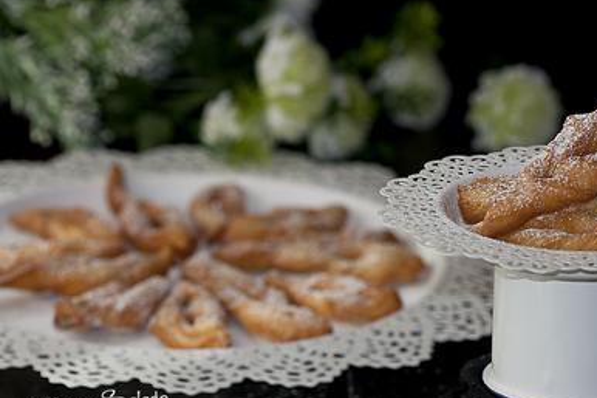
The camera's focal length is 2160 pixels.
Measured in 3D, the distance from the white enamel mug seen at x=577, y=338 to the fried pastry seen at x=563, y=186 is 0.08 meters.
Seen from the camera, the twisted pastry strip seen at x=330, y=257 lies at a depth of 1.35 meters.
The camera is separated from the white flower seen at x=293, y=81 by 1.56 meters.
